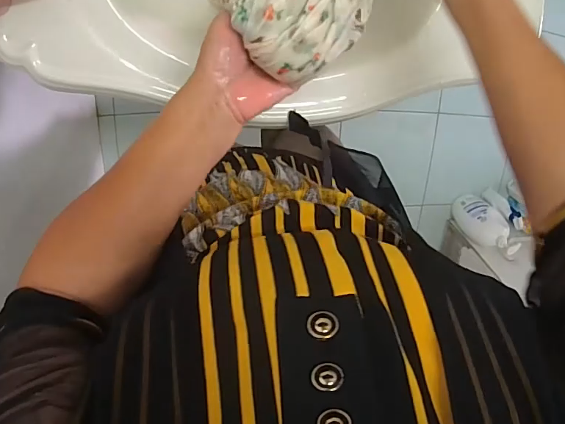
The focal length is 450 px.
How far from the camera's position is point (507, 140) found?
0.322 metres

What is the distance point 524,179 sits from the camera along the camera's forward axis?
0.313 m

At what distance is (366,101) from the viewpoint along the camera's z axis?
52.2cm

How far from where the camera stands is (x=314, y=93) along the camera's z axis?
50.8 cm

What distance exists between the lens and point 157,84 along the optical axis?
494mm

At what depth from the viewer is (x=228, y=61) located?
0.332 meters

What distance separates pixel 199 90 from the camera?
0.332 meters

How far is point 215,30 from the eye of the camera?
1.066 feet

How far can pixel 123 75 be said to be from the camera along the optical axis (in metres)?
0.473
